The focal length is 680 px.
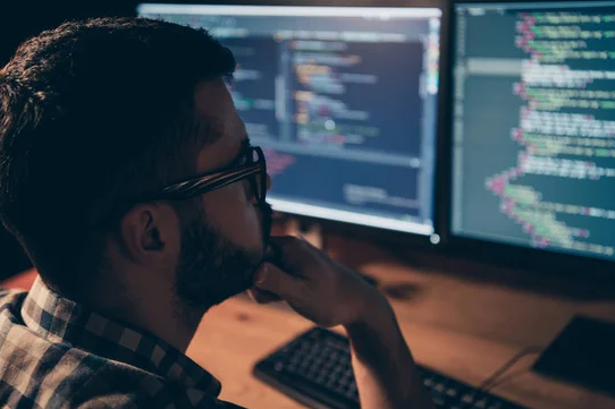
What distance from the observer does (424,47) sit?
3.72 feet

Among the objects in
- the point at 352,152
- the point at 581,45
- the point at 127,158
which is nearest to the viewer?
the point at 127,158

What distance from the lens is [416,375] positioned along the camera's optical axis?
3.13 ft

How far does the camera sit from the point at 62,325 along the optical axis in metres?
0.72

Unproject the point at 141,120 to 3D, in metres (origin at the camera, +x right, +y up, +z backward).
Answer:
(-0.17, 0.09, -0.70)

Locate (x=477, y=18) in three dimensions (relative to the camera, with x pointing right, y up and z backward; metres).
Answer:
(0.27, 0.29, -1.08)

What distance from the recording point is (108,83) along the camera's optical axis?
68 centimetres

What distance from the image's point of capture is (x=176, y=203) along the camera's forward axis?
753 mm

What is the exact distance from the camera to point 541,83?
1044mm

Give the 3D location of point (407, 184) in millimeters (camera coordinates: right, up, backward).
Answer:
(180, 37, -1217)

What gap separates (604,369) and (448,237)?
33cm

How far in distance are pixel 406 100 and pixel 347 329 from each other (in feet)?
1.37

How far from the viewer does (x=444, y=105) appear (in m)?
1.13

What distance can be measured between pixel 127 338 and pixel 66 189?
0.17 metres

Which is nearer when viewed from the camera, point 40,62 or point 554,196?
point 40,62

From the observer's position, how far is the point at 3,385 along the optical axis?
67 centimetres

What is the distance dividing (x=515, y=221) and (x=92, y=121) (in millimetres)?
735

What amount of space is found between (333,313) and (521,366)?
32 cm

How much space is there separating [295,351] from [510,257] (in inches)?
15.5

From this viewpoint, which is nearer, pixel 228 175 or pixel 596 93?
pixel 228 175

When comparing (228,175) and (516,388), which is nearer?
(228,175)

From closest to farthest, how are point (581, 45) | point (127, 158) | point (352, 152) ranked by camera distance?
point (127, 158)
point (581, 45)
point (352, 152)

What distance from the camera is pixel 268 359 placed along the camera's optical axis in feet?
3.51
